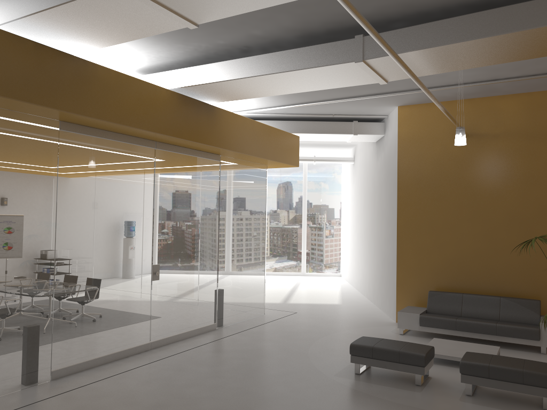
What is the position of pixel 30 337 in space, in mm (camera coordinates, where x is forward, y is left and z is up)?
(5701, 2922, -1597)

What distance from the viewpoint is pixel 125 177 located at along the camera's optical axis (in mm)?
7000

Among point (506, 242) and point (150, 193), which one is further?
point (506, 242)

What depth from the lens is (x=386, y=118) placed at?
35.9 feet

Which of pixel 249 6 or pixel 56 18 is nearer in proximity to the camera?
pixel 249 6

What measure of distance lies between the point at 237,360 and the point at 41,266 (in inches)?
118

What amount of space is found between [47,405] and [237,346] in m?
3.19

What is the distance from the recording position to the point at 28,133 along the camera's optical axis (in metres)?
5.68

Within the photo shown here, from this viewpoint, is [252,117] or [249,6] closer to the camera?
[249,6]

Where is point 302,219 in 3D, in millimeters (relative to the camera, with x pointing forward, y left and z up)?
(17928, -1082, -556)

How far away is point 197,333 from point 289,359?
2087 millimetres

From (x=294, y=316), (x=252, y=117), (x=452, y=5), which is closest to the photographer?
(x=452, y=5)

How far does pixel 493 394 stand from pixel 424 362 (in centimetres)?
86

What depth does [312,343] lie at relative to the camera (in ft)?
26.2

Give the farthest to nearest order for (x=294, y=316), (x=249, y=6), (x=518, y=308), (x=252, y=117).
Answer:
1. (x=252, y=117)
2. (x=294, y=316)
3. (x=518, y=308)
4. (x=249, y=6)

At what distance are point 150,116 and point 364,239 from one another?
826cm

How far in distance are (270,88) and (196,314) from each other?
4122 mm

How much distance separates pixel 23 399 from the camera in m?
5.32

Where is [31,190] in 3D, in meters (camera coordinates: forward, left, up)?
(5.71, 2.92, 0.18)

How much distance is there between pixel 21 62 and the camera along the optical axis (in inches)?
200

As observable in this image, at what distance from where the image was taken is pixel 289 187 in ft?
58.9

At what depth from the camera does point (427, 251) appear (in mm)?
9516

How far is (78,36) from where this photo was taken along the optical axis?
5367mm
